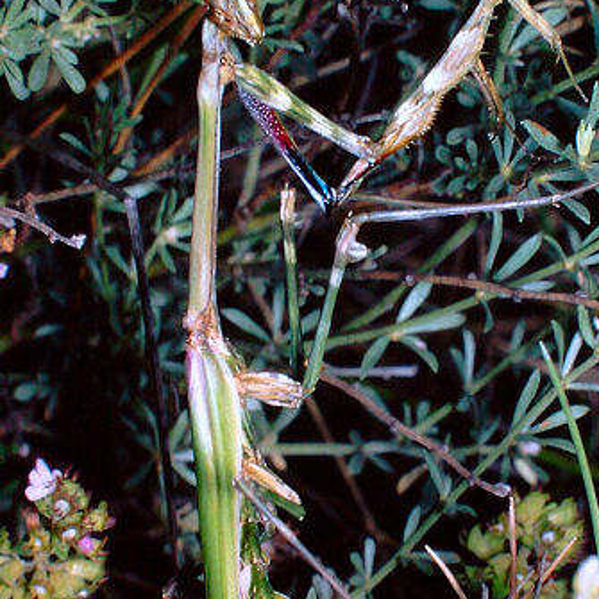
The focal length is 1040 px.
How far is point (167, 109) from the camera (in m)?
0.111
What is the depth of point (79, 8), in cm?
8.3
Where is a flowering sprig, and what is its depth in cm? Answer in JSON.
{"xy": [533, 548], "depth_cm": 9.2}
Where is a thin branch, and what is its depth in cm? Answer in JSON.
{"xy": [412, 433], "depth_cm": 8.7}
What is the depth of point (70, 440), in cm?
10.7
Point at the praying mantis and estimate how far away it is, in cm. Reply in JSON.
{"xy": [224, 369], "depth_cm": 7.7}
